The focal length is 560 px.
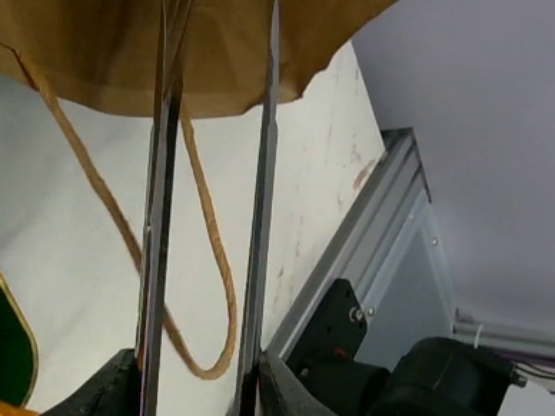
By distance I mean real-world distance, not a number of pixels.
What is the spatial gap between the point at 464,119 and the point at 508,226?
0.14 m

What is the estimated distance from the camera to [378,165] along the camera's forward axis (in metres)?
0.58

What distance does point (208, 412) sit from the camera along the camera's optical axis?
14.32 inches

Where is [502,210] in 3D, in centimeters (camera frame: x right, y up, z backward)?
(24.0, -0.4, -61.7)

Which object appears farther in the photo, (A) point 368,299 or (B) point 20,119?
(A) point 368,299

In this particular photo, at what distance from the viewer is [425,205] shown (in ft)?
2.11

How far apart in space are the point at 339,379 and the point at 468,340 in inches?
14.99

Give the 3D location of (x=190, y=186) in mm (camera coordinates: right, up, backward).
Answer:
(-54, 13, -349)

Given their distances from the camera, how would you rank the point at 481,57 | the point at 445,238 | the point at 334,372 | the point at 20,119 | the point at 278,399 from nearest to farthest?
1. the point at 278,399
2. the point at 20,119
3. the point at 334,372
4. the point at 481,57
5. the point at 445,238

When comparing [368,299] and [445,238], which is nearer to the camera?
[368,299]

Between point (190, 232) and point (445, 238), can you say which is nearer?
point (190, 232)

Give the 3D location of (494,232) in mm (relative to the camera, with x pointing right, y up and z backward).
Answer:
(241, -28, -641)

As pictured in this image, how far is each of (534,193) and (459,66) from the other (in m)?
0.16

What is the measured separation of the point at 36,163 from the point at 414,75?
40.2 cm

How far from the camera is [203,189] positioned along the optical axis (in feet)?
1.18

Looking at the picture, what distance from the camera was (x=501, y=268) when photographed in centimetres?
67.1

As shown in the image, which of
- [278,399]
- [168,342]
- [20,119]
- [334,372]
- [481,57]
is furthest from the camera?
[481,57]

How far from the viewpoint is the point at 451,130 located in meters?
0.58

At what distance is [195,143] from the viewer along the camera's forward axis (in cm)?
35.2

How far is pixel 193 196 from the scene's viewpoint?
35.1cm

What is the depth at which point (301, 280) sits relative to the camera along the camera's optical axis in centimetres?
45.4

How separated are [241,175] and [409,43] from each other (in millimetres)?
250

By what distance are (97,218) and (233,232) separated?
11.3 cm
